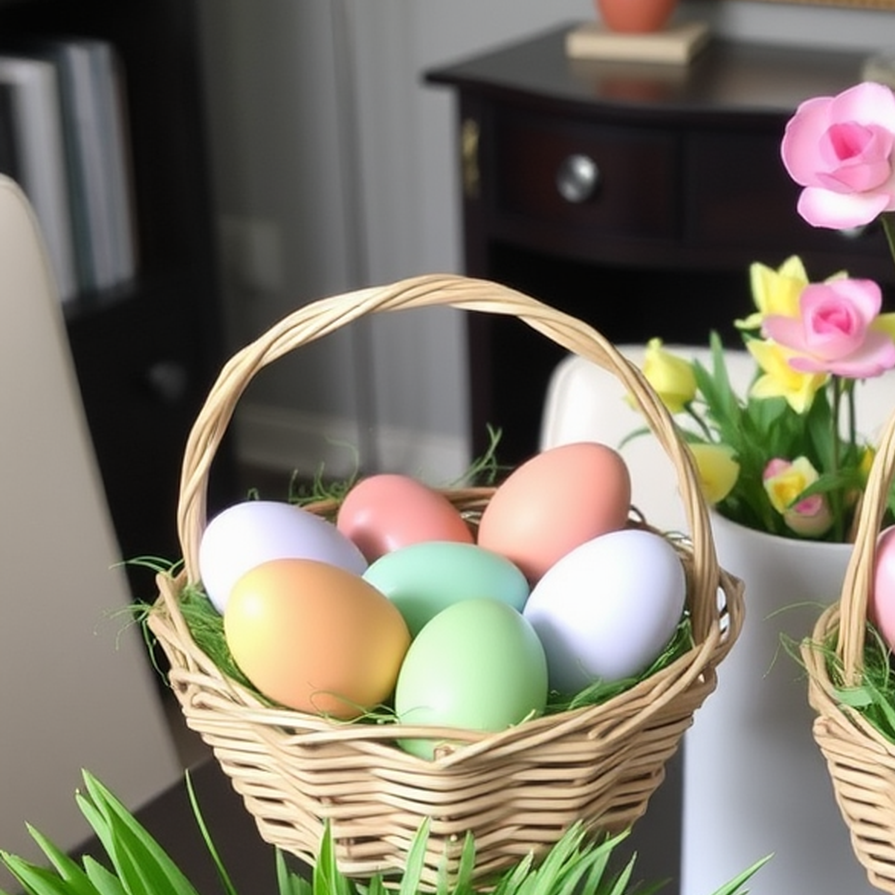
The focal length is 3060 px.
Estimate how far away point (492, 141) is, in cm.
235.7
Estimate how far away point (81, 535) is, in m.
1.40
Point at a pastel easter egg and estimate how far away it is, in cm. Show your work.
Pixel: (313, 637)
Edge pixels: (232, 596), (396, 675)
Apparent size = sqrt((396 - 232)**2 + (675 - 596)**2) = 182 px
Actual size ~ 5.8 cm
Depth = focal length * actual size / apparent size = 3060 * 5.8 / 182 = 97.5 cm
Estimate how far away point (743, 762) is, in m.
1.08
